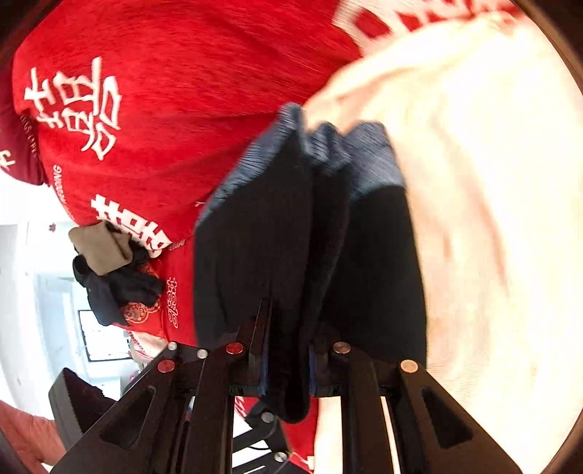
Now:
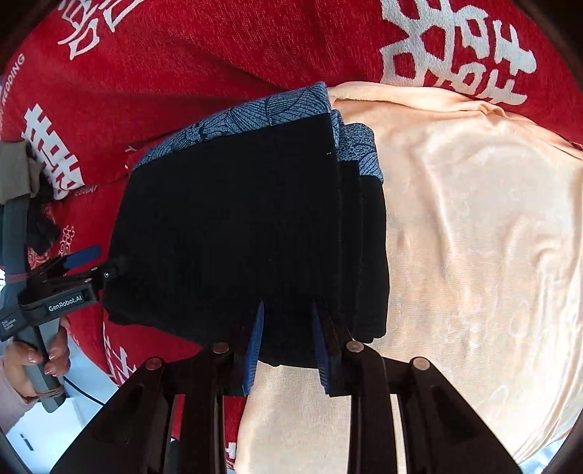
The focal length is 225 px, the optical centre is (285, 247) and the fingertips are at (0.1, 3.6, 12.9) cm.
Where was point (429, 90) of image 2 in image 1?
[418, 35]
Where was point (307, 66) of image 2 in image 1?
[288, 81]
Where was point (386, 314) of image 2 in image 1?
[424, 334]
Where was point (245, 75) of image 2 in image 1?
[243, 117]
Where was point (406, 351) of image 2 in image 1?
[461, 382]
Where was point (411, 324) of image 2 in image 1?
[468, 350]
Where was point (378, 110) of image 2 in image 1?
[382, 90]
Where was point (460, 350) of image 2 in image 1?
[527, 378]
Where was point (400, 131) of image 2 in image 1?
[416, 103]
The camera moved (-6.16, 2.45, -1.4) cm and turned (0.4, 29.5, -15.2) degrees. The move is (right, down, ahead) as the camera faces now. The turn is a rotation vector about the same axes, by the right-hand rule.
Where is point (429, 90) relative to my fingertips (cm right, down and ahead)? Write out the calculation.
Match in image 1: (418, 35)
Lens distortion: too large to triangulate
Depth ≈ 14.7 cm
Right of the camera ≈ 14.2 cm
Down from the camera ≈ -15.6 cm
Offset = (right, down, depth) - fingertips = (14.2, -15.6, 14.7) - (0.1, 3.6, 12.9) = (14.1, -19.2, 1.8) cm
Between the fingers? no
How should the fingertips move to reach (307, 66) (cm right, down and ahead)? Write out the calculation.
Match in image 1: (288, 81)
Lens distortion: noticeable, but triangulation still works here
Without the rotation = (288, 81) rotated by (-0.4, -29.5, 15.2) degrees = (214, 61)
Shift in x = 214 - 307 = -93 px
Pixels from centre = 214 - 285 = -71 px
Depth = (focal length · move right - pixels from centre · move ahead) / shift = (225 · (-6.16) - (-71) · (-1.4)) / (-93) = (-1386 - 99.4) / (-93) = -1485.4 / (-93) = 16.0 cm
Right of the camera ≈ 2.1 cm
Down from the camera ≈ -17.1 cm
Offset = (right, down, depth) - fingertips = (2.1, -17.1, 16.0) - (0.1, 3.6, 12.9) = (2.0, -20.7, 3.1) cm
Between the fingers? no
